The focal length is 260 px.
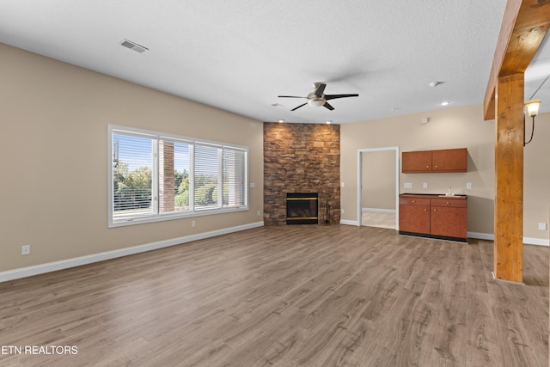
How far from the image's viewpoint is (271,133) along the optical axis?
7539 millimetres

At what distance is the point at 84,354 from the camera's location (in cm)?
193

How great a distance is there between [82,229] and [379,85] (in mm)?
5490

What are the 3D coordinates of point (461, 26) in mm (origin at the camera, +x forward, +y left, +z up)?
(2867, -2055, 1737)

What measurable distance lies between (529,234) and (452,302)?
4.36 metres

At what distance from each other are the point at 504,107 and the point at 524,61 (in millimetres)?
570

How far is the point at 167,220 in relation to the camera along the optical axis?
5.18 meters

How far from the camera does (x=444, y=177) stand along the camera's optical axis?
6141 mm

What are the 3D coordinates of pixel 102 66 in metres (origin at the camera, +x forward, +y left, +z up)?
(3.95, 2.62, 1.78)

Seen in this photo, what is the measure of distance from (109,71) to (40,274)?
3.14 meters

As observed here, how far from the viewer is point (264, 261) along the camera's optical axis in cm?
418

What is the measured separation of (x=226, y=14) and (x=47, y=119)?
3.03 m

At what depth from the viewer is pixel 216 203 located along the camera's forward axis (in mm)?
6312

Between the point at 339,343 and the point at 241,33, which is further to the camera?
the point at 241,33

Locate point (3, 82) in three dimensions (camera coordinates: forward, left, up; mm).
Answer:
(3336, 3485, 1303)

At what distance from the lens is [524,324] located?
7.66ft

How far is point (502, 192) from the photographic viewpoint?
130 inches

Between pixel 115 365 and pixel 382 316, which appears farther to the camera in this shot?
pixel 382 316

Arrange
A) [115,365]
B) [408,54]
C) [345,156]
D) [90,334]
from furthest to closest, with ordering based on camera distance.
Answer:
1. [345,156]
2. [408,54]
3. [90,334]
4. [115,365]

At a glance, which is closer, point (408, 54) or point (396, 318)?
point (396, 318)

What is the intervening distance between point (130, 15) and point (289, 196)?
5734 mm

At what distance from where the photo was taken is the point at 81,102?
13.2ft

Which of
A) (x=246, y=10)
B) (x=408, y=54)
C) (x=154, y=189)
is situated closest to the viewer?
(x=246, y=10)
